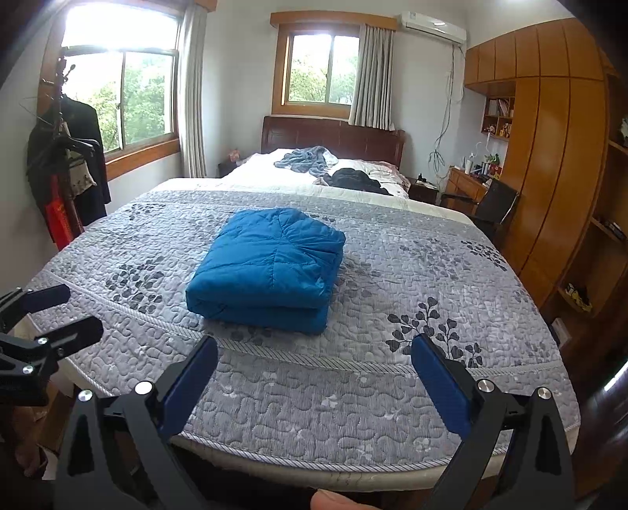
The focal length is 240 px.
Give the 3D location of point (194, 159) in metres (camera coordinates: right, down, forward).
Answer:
(-1.177, -1.064, 2.006)

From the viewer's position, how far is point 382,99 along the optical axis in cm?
225.9

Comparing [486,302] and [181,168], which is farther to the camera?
[181,168]

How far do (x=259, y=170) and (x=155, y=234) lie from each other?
1876 mm

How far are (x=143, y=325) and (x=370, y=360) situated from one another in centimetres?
37.4

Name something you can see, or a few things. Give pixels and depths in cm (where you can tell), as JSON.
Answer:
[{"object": "bed cover", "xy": [412, 283], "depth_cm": 48.0}, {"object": "coat rack", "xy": [67, 165]}]

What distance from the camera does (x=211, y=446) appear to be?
0.21 m

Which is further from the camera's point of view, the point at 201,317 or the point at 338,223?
the point at 338,223

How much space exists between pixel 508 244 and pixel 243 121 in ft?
10.83

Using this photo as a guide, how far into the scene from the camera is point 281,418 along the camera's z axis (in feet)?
0.82

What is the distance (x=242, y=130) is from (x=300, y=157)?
114.1cm

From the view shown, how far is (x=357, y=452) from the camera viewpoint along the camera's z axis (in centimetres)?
21.8

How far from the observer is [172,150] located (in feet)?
5.93

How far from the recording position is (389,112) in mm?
2333

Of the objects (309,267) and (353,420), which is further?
(309,267)

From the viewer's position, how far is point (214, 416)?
9.39 inches

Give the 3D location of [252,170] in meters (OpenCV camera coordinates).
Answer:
(-0.609, -0.977, 2.229)

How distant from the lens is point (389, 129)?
246.0 cm
